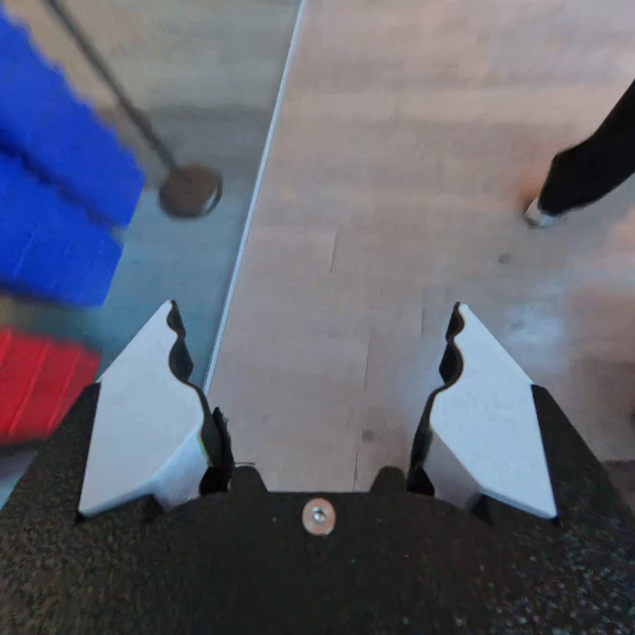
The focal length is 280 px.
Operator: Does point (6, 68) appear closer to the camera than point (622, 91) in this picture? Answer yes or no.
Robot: yes
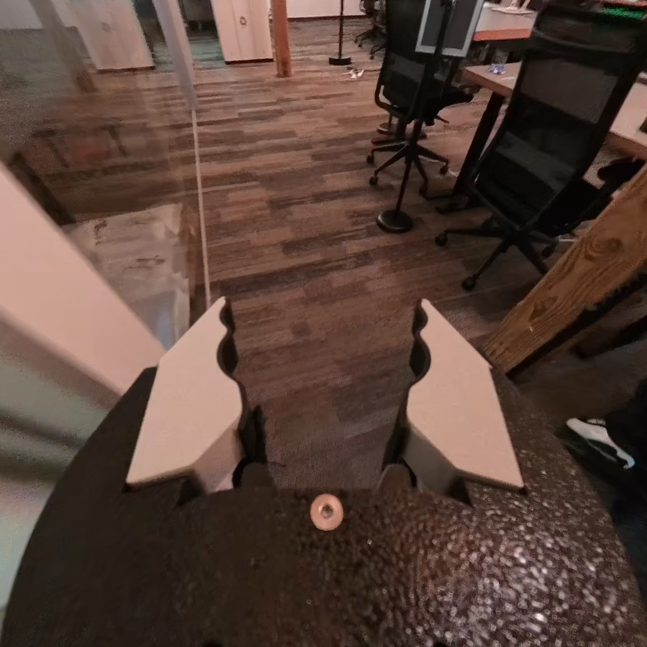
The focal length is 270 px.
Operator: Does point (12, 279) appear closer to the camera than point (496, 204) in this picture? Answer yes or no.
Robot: yes
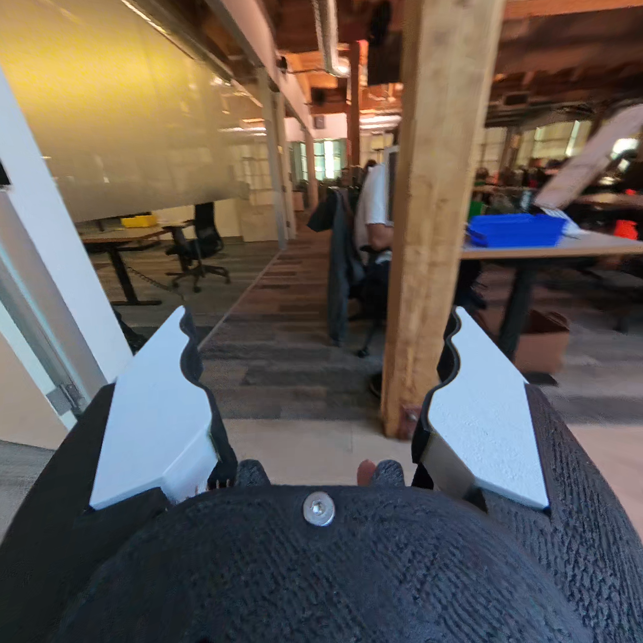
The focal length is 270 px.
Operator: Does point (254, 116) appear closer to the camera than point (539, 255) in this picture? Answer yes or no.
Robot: no
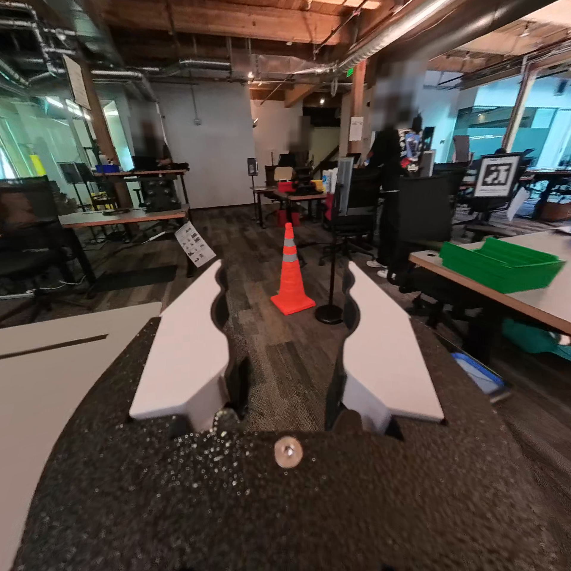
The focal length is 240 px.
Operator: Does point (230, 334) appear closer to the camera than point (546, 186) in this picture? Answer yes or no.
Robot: yes
